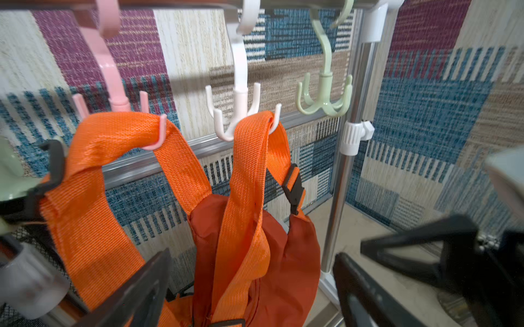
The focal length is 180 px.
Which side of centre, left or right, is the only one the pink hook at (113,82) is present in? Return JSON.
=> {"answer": "left"}
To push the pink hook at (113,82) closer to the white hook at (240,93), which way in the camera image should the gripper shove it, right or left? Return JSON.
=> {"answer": "right"}
